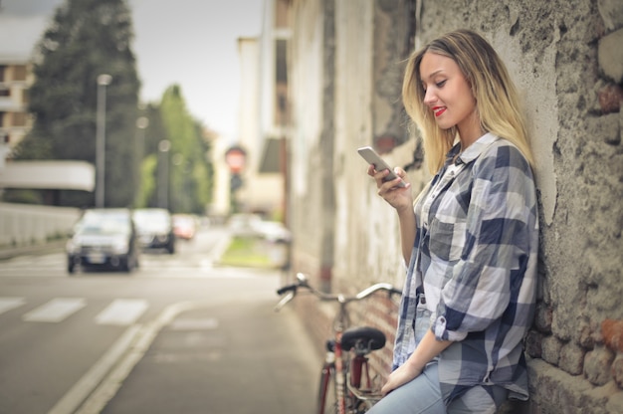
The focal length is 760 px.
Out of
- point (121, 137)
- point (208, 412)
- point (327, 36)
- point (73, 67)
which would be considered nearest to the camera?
point (208, 412)

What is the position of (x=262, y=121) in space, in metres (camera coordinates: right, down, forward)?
(-1.32, -2.29, 20.45)

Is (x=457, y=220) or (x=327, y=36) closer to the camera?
(x=457, y=220)

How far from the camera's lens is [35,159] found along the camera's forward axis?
15.0 meters

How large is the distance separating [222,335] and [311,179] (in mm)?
2587

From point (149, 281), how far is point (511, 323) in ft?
54.3

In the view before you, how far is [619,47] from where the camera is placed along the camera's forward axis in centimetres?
212

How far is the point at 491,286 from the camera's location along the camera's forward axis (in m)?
2.15

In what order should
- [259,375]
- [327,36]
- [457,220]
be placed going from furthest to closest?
1. [327,36]
2. [259,375]
3. [457,220]

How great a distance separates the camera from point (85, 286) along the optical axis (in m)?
16.3

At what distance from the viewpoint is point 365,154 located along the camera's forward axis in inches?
98.7

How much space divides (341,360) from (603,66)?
2.08 meters

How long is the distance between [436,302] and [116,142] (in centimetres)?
3990

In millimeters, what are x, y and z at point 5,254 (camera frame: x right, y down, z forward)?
(-6279, 970, 15617)

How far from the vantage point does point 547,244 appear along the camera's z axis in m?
2.50

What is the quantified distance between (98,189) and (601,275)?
38121 mm

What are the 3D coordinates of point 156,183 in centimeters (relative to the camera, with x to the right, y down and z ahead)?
(-1624, -245, 7988)

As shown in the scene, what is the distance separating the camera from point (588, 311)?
7.57 ft

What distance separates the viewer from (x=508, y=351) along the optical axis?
2303 millimetres

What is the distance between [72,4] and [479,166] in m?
23.5

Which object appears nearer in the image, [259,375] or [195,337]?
[259,375]

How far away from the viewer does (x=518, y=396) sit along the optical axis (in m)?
2.44

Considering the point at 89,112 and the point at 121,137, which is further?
the point at 121,137
